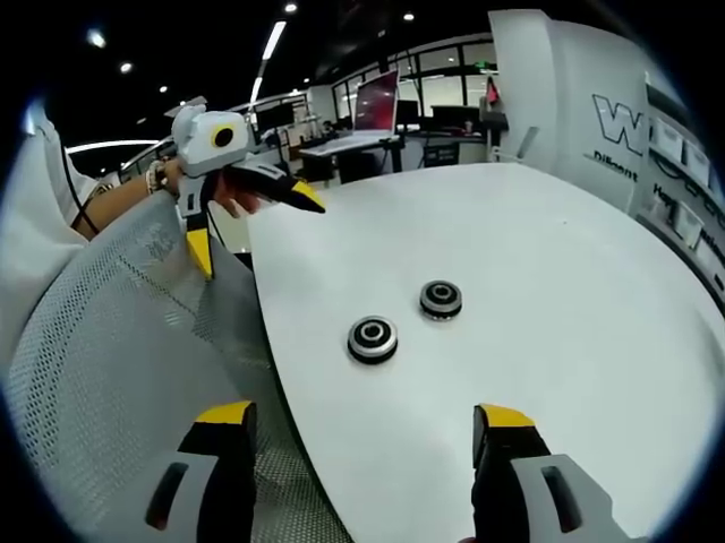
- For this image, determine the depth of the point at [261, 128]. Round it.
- Roughly 260 cm from the viewpoint.
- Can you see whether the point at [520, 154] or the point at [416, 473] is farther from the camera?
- The farther one is the point at [520, 154].
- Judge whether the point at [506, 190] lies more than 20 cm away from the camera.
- Yep
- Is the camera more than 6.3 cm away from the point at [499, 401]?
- Yep
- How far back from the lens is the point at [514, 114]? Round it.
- Maybe 141 cm.
